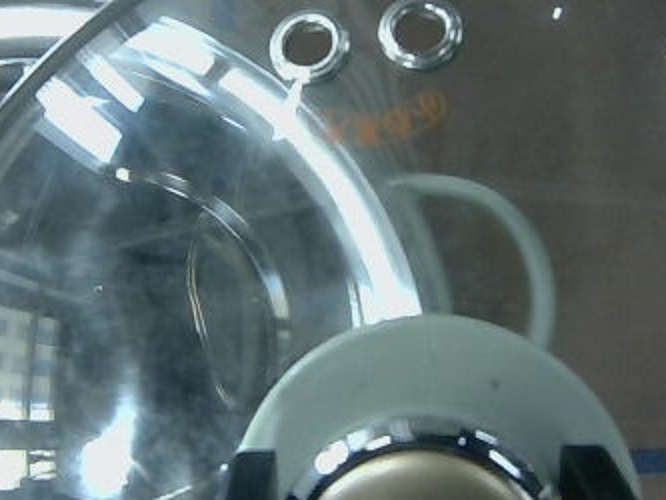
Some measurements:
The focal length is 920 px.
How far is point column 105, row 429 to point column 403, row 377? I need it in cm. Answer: around 9.8 cm
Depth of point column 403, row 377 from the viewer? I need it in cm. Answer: around 15.5 cm
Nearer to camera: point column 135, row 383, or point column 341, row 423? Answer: point column 341, row 423
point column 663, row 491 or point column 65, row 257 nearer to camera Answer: point column 65, row 257
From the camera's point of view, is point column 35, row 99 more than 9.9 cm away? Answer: yes
